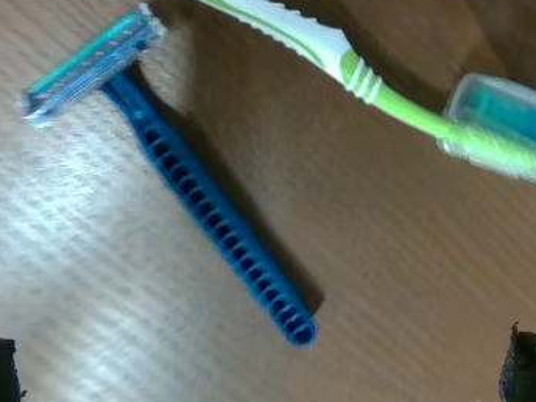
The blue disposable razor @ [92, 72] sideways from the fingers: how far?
0.041 m left
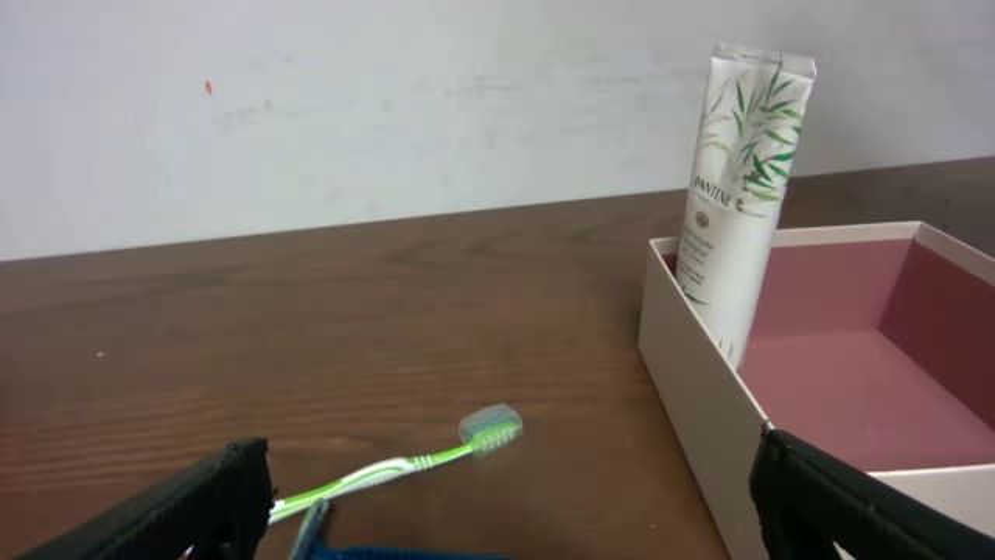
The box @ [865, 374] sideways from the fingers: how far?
0.254 m right
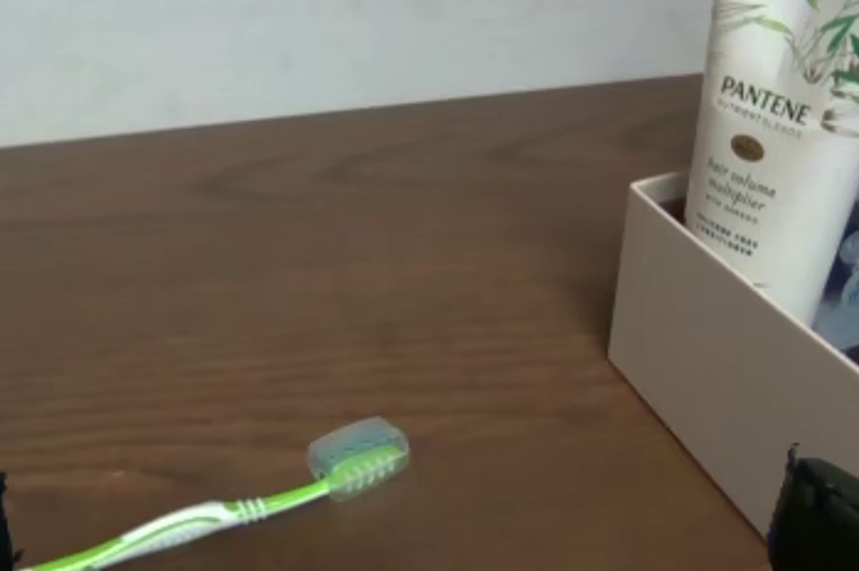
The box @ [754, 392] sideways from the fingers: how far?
0.128 m right
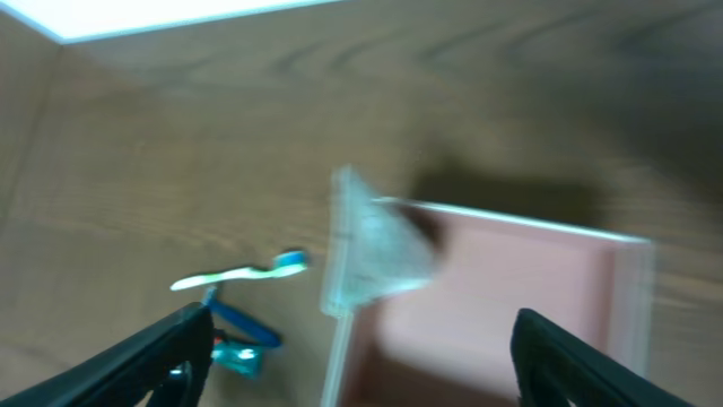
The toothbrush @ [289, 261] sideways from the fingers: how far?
0.081 m left
